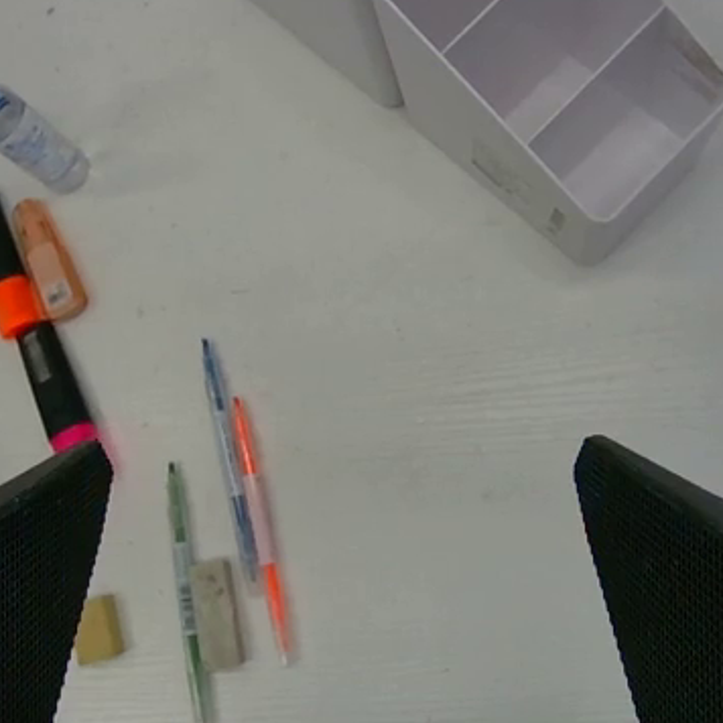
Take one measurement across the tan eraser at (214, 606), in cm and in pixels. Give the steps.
True size ~ 5.6 cm
Opposite edges: (207, 561), (224, 669)
Size in the image = sqrt((224 - 207)**2 + (669 - 561)**2) = 109 px
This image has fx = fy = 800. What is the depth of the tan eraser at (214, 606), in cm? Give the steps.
Depth = focal length * true size / size in the image = 800 * 5.6 / 109 = 41.1 cm
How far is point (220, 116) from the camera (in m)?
0.50
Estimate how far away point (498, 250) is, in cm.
44.5
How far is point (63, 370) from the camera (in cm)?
46.9
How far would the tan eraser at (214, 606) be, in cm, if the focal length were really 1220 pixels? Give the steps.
Depth = focal length * true size / size in the image = 1220 * 5.6 / 109 = 62.7 cm
